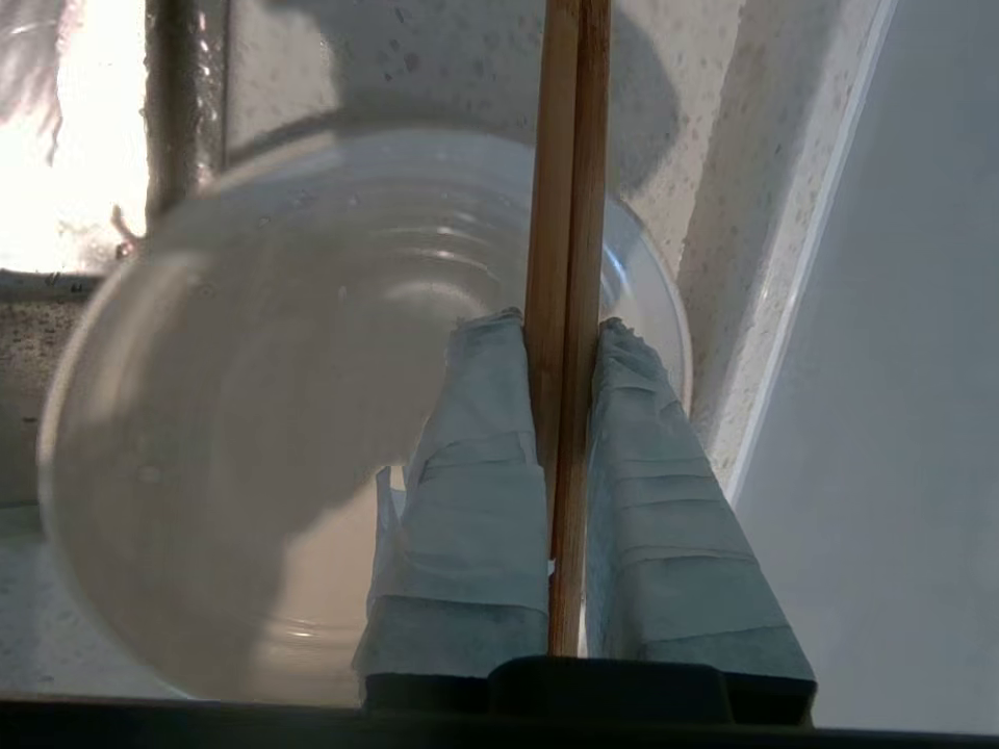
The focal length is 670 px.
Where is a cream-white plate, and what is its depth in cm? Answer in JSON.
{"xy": [257, 417], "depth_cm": 21.0}
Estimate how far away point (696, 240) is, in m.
0.241
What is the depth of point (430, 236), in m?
0.208
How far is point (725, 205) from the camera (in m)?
0.235
